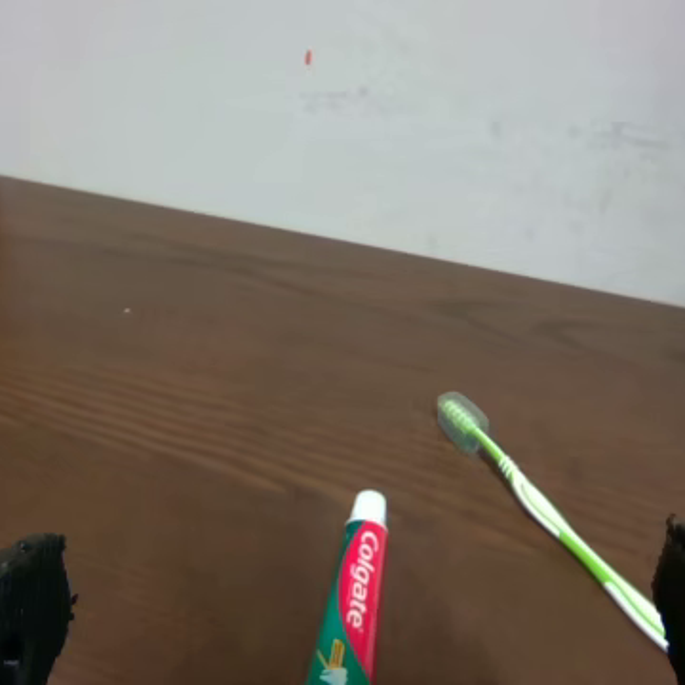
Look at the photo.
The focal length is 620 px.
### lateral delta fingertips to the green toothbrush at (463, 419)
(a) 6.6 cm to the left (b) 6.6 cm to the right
(b) 6.6 cm to the right

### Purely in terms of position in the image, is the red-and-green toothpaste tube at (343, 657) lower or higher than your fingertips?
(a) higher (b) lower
(b) lower

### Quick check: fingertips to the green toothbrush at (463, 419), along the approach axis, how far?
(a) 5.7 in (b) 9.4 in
(b) 9.4 in

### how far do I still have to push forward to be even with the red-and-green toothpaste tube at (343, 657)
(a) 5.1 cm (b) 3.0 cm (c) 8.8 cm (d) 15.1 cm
(c) 8.8 cm

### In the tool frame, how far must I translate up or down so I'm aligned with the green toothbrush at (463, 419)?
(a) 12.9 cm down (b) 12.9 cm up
(a) 12.9 cm down

